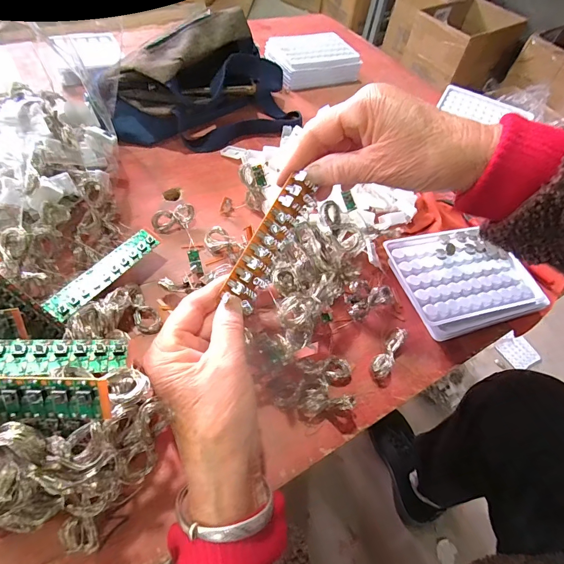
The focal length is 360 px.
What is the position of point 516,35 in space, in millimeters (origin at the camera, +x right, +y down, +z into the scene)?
(963, -1015, 1464)

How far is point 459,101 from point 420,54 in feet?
4.25

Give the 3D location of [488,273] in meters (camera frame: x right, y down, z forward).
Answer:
(0.200, -0.009, 0.344)

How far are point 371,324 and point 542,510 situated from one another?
26.0 cm

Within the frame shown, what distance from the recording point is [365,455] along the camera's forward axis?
75.3 cm

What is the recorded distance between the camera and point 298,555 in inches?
8.42

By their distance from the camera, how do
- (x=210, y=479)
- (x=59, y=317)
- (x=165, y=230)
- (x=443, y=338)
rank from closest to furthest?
(x=210, y=479) < (x=59, y=317) < (x=443, y=338) < (x=165, y=230)

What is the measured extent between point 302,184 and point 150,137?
268 mm

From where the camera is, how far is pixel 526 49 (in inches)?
56.93

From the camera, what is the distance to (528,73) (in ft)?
4.86

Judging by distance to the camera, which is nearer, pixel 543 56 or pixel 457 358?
pixel 457 358

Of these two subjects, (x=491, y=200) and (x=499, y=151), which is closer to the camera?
(x=499, y=151)

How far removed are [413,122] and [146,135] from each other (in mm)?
333

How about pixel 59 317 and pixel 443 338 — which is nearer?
pixel 59 317

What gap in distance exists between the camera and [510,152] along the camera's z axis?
0.20 m

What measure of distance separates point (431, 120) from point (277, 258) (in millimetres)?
128

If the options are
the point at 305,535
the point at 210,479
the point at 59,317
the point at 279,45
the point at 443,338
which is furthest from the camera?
the point at 305,535

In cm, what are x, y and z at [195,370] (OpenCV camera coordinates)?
(-5.1, 5.2, 20.7)

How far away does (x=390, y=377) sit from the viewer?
0.30 meters

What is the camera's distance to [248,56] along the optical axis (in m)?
0.48

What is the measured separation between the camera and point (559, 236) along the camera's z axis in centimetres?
21.4

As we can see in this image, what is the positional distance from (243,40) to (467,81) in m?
1.54

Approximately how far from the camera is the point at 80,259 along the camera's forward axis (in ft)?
1.04
